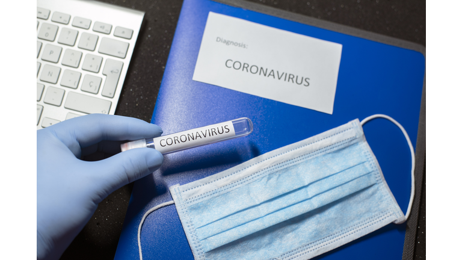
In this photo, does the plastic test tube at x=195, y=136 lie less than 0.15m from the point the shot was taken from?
no
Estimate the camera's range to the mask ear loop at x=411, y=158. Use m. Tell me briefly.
The camera is separated from the mask ear loop at x=411, y=158 by 0.268m.
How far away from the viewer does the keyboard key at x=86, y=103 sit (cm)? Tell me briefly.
Relative to the camera, the keyboard key at x=86, y=103 sits at a depth of 24.7cm.
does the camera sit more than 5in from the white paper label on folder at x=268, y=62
yes
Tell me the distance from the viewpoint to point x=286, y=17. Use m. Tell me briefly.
From the lens, point x=286, y=17 is about 0.282m away.
